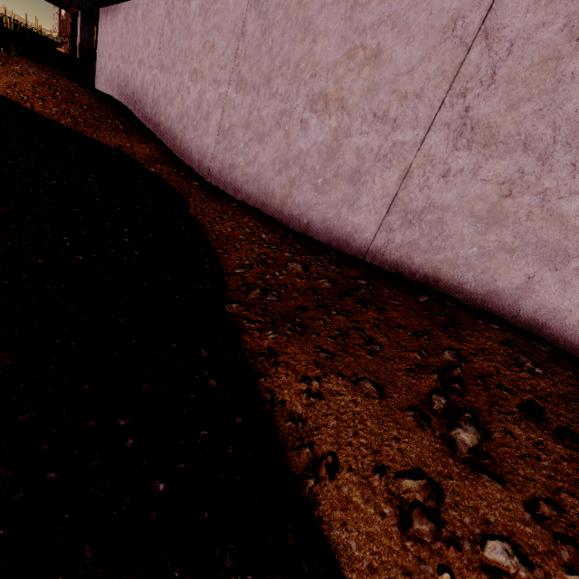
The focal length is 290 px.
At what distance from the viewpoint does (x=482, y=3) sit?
2396 mm

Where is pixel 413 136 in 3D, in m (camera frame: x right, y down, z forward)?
(1.22, -1.50, 2.84)

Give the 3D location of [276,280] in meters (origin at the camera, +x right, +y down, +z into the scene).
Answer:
(-0.13, -0.08, 2.81)

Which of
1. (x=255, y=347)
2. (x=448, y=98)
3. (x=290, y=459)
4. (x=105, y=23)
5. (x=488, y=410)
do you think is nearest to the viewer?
(x=290, y=459)

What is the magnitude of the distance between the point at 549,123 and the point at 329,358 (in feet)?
7.73

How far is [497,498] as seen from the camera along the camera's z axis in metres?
1.21

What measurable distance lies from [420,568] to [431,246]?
2.38m

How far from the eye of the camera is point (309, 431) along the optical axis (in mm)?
1517

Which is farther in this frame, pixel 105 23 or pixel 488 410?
pixel 105 23

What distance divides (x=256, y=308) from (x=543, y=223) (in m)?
2.28

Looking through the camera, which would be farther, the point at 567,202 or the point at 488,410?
the point at 567,202

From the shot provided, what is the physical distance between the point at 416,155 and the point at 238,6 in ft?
14.8

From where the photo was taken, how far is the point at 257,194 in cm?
466

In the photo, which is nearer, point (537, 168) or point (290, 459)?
point (290, 459)

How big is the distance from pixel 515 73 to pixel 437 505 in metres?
3.01

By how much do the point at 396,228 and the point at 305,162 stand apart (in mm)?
1659

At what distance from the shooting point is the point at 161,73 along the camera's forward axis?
24.1 feet

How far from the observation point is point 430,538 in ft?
3.70

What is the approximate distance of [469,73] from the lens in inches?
97.6

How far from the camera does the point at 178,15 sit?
6.52 meters

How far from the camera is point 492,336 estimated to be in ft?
6.68

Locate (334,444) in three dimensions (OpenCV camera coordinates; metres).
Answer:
(0.22, 0.77, 1.44)

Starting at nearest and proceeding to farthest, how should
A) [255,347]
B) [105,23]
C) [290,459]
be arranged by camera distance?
[290,459]
[255,347]
[105,23]
